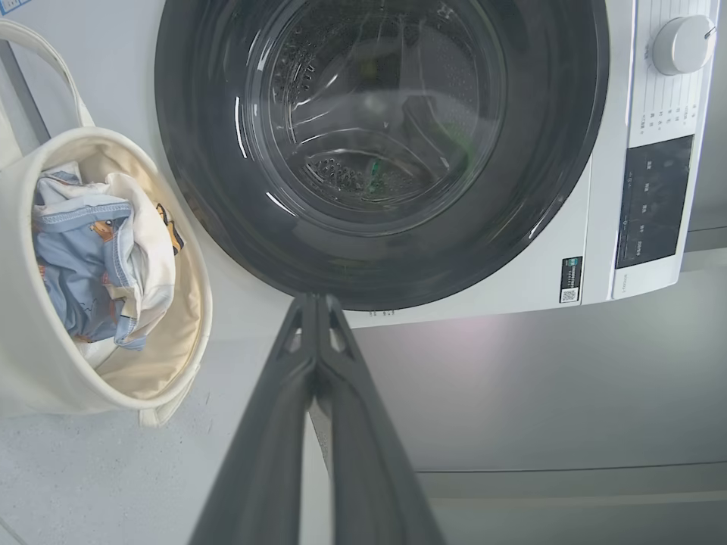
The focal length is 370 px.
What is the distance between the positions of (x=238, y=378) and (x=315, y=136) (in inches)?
30.26

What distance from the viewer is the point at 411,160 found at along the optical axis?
475 millimetres

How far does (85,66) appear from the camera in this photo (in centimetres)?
42.5

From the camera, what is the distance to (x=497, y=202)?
443 millimetres

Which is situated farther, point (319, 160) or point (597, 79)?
point (319, 160)

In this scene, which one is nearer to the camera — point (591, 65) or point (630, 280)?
point (591, 65)

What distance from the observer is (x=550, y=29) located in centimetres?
36.2

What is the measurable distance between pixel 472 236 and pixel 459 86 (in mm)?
173

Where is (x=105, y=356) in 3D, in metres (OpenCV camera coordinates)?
(-0.307, 0.101, 0.415)

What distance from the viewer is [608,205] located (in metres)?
0.474

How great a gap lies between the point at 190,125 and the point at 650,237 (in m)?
0.585

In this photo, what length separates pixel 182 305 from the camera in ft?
1.661

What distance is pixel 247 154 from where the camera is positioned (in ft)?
1.547

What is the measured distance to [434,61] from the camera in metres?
0.426

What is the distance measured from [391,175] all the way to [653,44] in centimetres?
30.3

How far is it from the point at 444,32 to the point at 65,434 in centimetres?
73.8

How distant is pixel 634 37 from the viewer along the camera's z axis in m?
0.389

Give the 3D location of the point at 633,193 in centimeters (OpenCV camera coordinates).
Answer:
(32.1, -9.5, 46.6)

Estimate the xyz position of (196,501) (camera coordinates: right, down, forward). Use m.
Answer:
(-0.352, 0.486, 0.756)

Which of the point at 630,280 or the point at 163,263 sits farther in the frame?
the point at 630,280

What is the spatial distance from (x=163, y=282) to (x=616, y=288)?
563 millimetres
